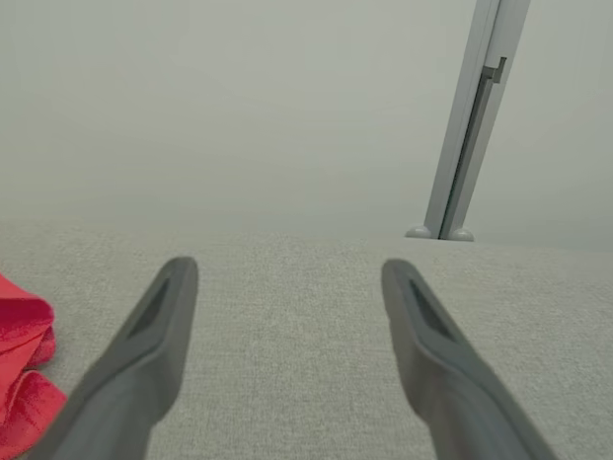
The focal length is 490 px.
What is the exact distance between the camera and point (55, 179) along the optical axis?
28.73 inches

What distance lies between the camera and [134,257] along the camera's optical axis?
388 mm

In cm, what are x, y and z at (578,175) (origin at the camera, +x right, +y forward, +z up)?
(41.9, 74.3, 8.5)

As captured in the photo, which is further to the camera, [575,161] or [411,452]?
[575,161]

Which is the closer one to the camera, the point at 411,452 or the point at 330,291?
the point at 411,452

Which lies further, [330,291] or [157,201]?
[157,201]

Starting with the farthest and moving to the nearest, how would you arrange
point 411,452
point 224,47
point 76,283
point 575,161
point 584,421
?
point 575,161, point 224,47, point 76,283, point 584,421, point 411,452

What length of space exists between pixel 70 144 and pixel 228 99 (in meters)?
0.245

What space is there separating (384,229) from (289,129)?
221 mm

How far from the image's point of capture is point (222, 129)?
0.699 metres

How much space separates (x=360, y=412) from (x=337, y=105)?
0.511 meters

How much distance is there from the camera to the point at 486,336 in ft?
1.044

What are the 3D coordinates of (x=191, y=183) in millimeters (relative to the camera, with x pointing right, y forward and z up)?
(-173, 736, 72)

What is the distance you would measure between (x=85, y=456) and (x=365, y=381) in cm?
22.8

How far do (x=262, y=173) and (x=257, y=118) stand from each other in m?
0.082

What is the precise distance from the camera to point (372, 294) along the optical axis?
357 mm

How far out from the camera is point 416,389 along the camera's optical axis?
0.081 meters

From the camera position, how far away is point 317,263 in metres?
0.398

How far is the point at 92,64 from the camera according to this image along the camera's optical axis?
656 mm

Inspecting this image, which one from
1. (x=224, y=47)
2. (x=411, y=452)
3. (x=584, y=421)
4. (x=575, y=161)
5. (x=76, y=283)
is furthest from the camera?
(x=575, y=161)

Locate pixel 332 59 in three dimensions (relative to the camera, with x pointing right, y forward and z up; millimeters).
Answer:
(35, 657, 231)

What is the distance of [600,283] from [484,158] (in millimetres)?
360

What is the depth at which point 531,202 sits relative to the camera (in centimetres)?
76.5
